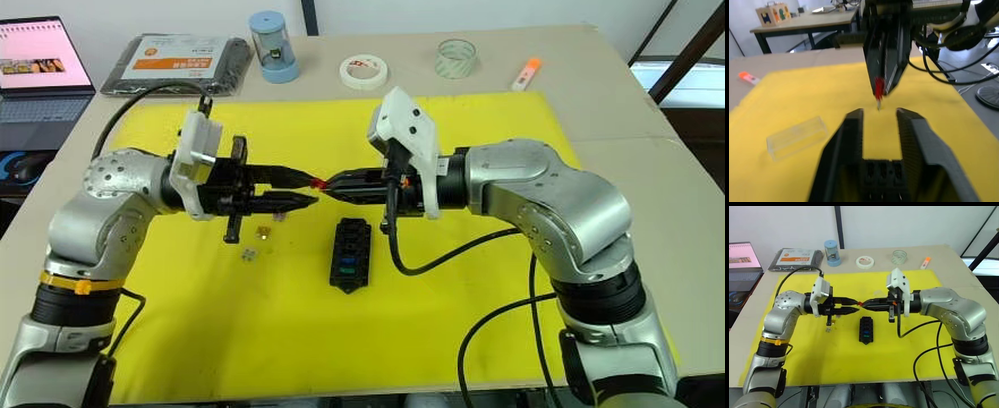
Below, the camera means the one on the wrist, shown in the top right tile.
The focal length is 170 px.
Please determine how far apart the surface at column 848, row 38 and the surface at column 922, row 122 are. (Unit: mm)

117

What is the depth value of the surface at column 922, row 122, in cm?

7.4

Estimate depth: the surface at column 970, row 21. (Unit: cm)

29.9

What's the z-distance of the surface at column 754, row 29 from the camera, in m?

1.169

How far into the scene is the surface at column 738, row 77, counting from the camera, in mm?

517

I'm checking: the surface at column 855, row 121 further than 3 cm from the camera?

Yes

